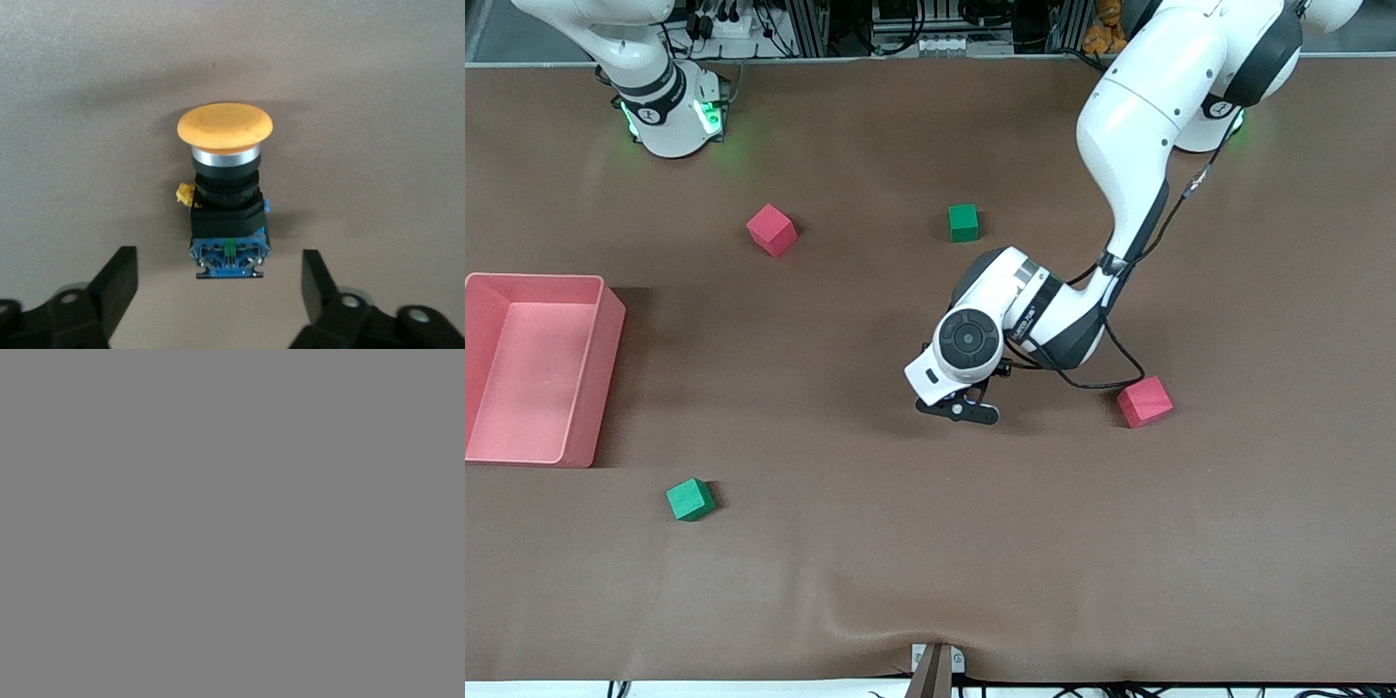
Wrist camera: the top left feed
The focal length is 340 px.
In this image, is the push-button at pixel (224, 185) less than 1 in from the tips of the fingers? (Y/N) N
